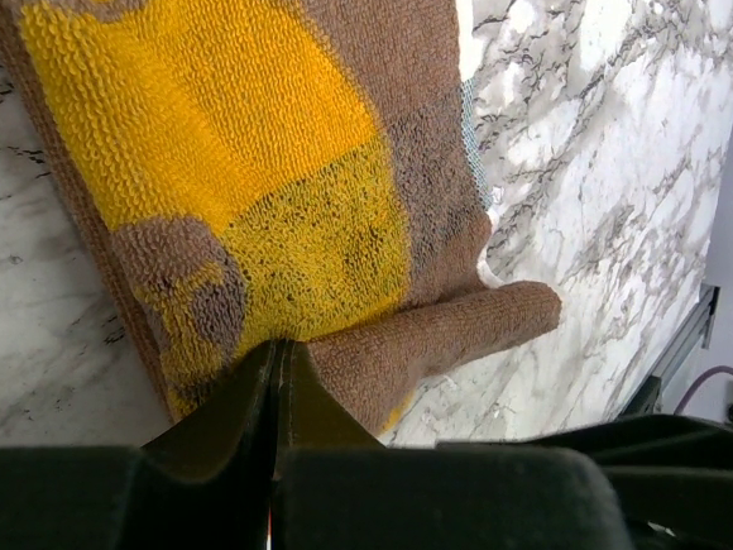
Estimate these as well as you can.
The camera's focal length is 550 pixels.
From the camera, how far is the spot at pixel (154, 448)?
Somewhere near 0.077 meters.
Find the distance between the spot at pixel (494, 410) and the camera.
I'd estimate 0.300 meters.
What is the distance between the camera and the spot at pixel (537, 135)?
The spot at pixel (537, 135) sits about 0.266 meters away.
which one closer to camera, the spot at pixel (320, 407) or the spot at pixel (355, 334)?
The nearer one is the spot at pixel (320, 407).
Which is further off, the spot at pixel (312, 342) or the spot at pixel (13, 8)?
Probably the spot at pixel (312, 342).
